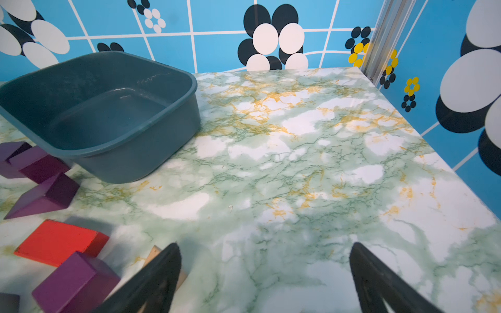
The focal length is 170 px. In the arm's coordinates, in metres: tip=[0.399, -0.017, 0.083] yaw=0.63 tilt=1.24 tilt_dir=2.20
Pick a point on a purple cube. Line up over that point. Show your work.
Purple cube: at (81, 283)
Spot straight below the gripper: (260, 282)
Gap right in the image ≈ -0.127 m
Gap up in the image ≈ -0.006 m
Image right, in the arm's axes = (cos(yaw), sin(yaw)) = (cos(0.63), sin(0.63)) = (0.808, 0.589)
Image up, in the arm's axes = (-sin(yaw), cos(yaw)) = (-0.589, 0.808)
Move = gap right * image right + gap up * image up = -0.127 * (0.808, 0.589) + (-0.006) * (-0.589, 0.808) = (-0.099, -0.080) m
Target = tip + move = (0.399, -0.017) + (-0.099, -0.080) = (0.300, -0.097) m
Length of the move = sqrt((-0.099)^2 + (-0.080)^2) = 0.127 m
Already lined up (within 0.02 m)? 0.127 >= 0.02, so no
